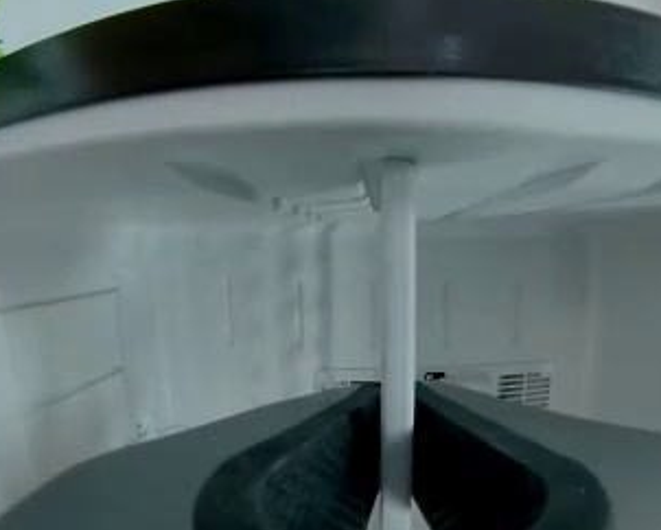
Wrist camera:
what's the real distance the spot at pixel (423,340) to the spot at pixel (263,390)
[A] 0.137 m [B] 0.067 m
[A]
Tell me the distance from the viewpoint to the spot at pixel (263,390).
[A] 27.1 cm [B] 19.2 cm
[A]
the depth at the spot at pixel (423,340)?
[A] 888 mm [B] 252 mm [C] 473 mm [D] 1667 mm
[B]
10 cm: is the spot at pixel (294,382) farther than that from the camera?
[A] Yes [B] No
[A]
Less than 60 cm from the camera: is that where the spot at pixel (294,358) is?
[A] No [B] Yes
[B]
